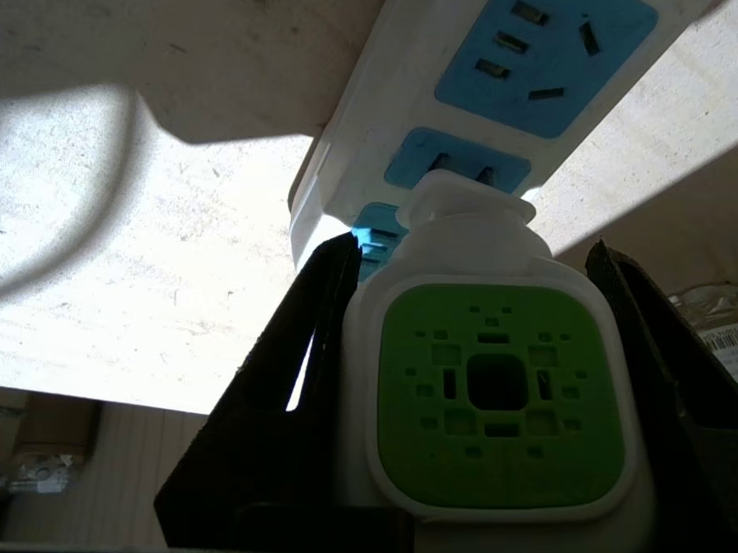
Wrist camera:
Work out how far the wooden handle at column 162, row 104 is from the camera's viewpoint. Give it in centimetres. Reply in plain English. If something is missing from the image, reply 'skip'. skip
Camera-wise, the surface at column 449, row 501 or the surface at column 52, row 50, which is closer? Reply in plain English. The surface at column 449, row 501 is closer.
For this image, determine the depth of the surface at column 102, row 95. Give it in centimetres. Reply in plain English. It's roughly 13.9 centimeters from the lens.
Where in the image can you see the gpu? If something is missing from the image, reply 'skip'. skip
